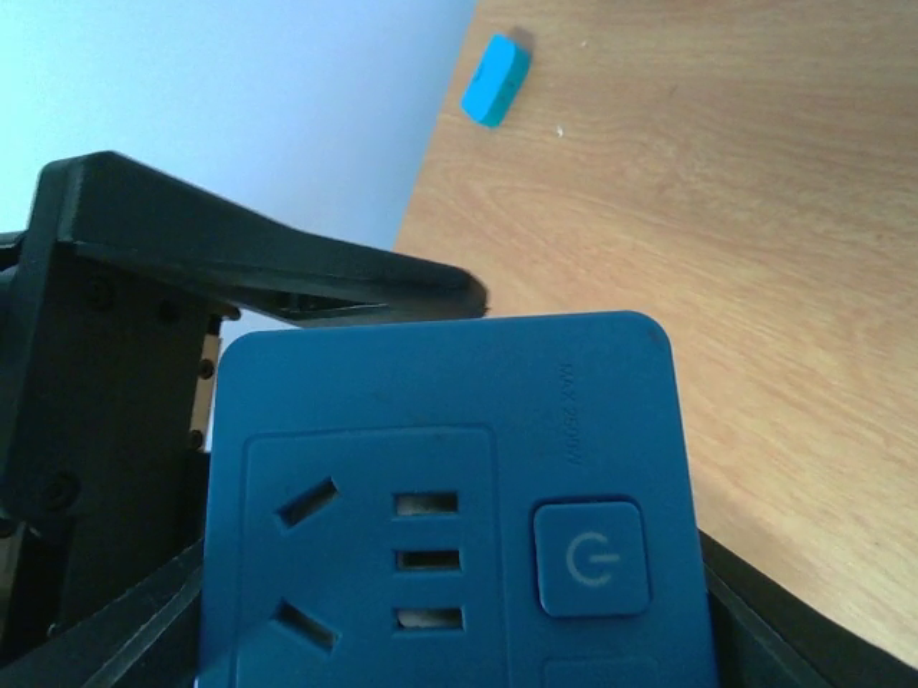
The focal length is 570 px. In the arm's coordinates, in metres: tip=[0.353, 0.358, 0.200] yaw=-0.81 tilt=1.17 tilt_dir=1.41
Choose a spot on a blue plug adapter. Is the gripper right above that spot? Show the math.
Blue plug adapter: at (451, 502)
Going straight down, the gripper lands at: (903, 549)
Error right in the picture ≈ 0.026 m (measured parallel to the ground, though from here the point appears left of the landing spot)
Error up in the picture ≈ 0.003 m
Picture right, in the arm's axes = (cos(yaw), sin(yaw)) = (cos(-0.81), sin(-0.81)) = (0.689, -0.724)
Picture up, in the arm's axes = (-sin(yaw), cos(yaw)) = (0.724, 0.689)
Move = error right × picture right + error up × picture up = 0.026 × (0.689, -0.724) + 0.003 × (0.724, 0.689) = (0.020, -0.017) m
Goal = tip + move = (0.353, 0.358) + (0.020, -0.017) = (0.373, 0.341) m
Length of the move = √(0.020² + (-0.017)²) = 0.026 m
Lined up (within 0.02 m)? 0.026 ≥ 0.02, so no
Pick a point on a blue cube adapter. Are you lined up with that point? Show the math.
Blue cube adapter: at (498, 78)
Going straight down, the gripper lands at: (903, 549)
Error right in the picture ≈ -0.174 m
Error up in the picture ≈ 0.344 m
Picture right, in the arm's axes = (cos(yaw), sin(yaw)) = (cos(-0.81), sin(-0.81)) = (0.689, -0.724)
Picture up, in the arm's axes = (-sin(yaw), cos(yaw)) = (0.724, 0.689)
Move = error right × picture right + error up × picture up = -0.174 × (0.689, -0.724) + 0.344 × (0.724, 0.689) = (0.129, 0.363) m
Goal = tip + move = (0.353, 0.358) + (0.129, 0.363) = (0.482, 0.721) m
Length of the move = √(0.129² + 0.363²) = 0.385 m
Lined up (within 0.02 m)? 0.385 ≥ 0.02, so no
